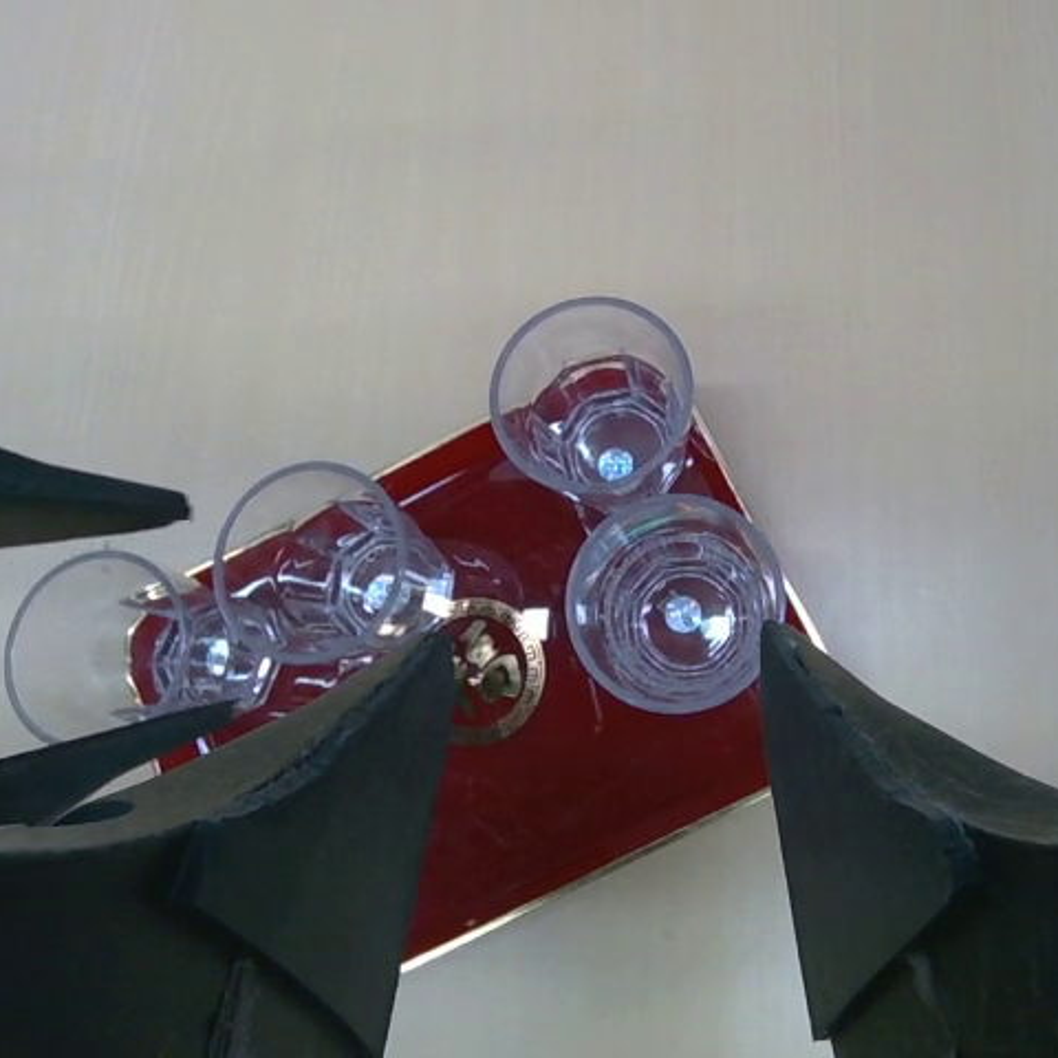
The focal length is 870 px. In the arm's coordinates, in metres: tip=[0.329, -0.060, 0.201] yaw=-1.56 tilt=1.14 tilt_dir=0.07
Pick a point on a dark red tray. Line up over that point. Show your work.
Dark red tray: at (569, 781)
Going straight down, the gripper lands at: (665, 694)
Offset right in the picture: about -0.042 m
Offset up in the picture: about -0.025 m
Picture right, in the arm's axes = (cos(yaw), sin(yaw)) = (cos(-1.56), sin(-1.56)) = (0.011, -1.000)
Picture up, in the arm's axes = (-sin(yaw), cos(yaw)) = (1.000, 0.011)
Move = offset right * picture right + offset up * picture up = -0.042 * (0.011, -1.000) + (-0.025) * (1.000, 0.011) = (-0.025, 0.042) m
New position = tip + move = (0.329, -0.060) + (-0.025, 0.042) = (0.304, -0.018) m
Distance to move = sqrt((-0.025)^2 + 0.042^2) = 0.049 m
Lined up already (within 0.02 m)? 0.049 >= 0.02, so no
